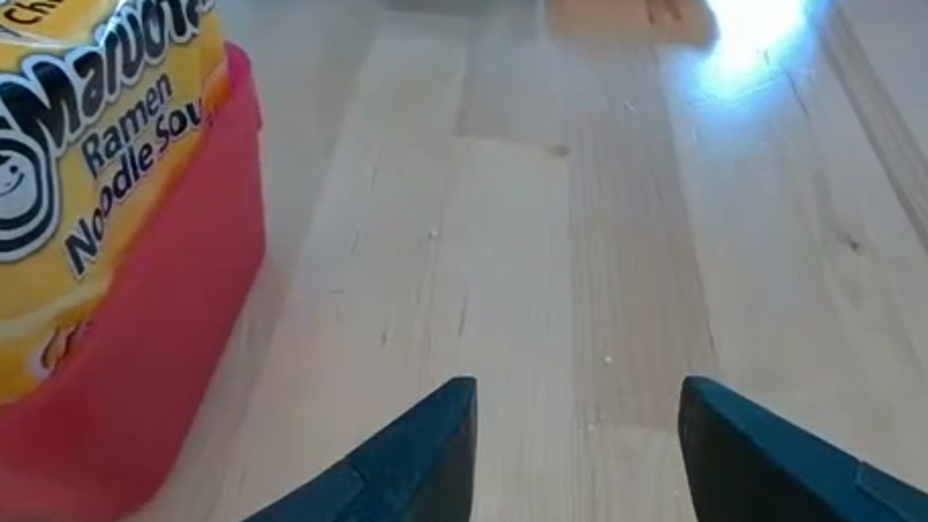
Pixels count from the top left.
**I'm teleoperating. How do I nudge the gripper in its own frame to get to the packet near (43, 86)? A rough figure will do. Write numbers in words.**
Left: nine centimetres, then up: five centimetres, then forward: two centimetres

